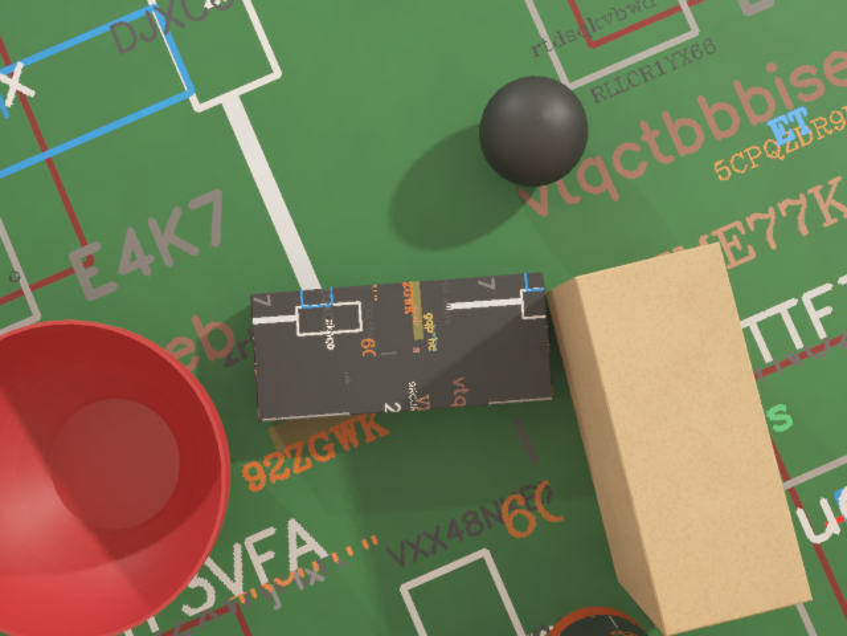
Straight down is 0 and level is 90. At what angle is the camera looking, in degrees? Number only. 3
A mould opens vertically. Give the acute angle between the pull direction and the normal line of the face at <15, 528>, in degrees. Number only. 47
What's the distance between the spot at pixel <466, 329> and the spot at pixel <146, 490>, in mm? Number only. 194
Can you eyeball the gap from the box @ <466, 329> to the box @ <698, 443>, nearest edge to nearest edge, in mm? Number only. 4
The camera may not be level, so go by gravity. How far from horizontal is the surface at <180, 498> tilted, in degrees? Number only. 39
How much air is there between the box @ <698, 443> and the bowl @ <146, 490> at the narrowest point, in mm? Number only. 174
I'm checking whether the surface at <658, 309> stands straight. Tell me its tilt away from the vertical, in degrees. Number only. 90
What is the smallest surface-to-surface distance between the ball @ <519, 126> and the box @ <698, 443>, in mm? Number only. 54
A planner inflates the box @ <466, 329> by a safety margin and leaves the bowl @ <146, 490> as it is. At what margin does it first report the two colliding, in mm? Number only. 20
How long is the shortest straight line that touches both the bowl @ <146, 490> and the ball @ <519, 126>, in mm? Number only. 184
